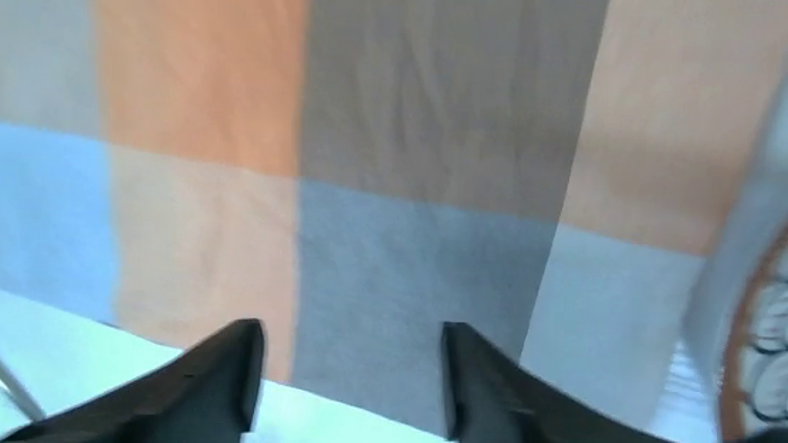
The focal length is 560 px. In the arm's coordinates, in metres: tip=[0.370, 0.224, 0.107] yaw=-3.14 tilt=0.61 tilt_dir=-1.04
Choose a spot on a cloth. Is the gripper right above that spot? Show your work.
Cloth: pixel (354, 138)
Spot straight below the gripper: (426, 246)
Error right in the image: about -0.029 m
Error up in the image: about 0.041 m
Image right, in the arm's axes = (cos(yaw), sin(yaw)) = (cos(-3.14), sin(-3.14)) = (-1.000, -0.002)
Image up, in the arm's axes = (-sin(yaw), cos(yaw)) = (0.002, -1.000)
Move = error right * image right + error up * image up = -0.029 * (-1.000, -0.002) + 0.041 * (0.002, -1.000) = (0.029, -0.041) m
New position = tip + move = (0.370, 0.224) + (0.029, -0.041) = (0.399, 0.183) m
Distance to move = sqrt(0.029^2 + (-0.041)^2) = 0.050 m
Lined up (within 0.02 m)? 0.050 >= 0.02, so no
